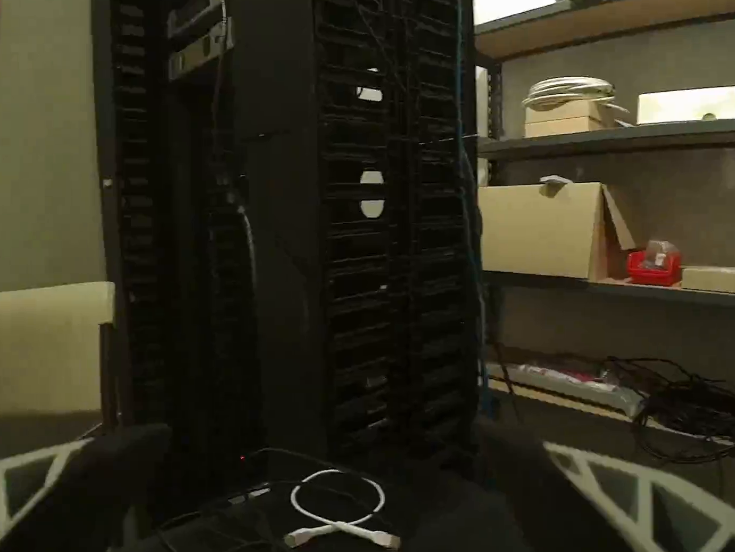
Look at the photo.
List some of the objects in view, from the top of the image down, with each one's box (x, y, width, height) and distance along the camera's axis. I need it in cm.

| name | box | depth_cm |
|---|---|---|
| white cable coil | [523, 76, 92, 34] | 137.4 |
| cardboard box | [524, 99, 89, 27] | 130.0 |
| cardboard box | [479, 183, 160, 97] | 129.4 |
| red plastic object | [627, 250, 54, 36] | 117.9 |

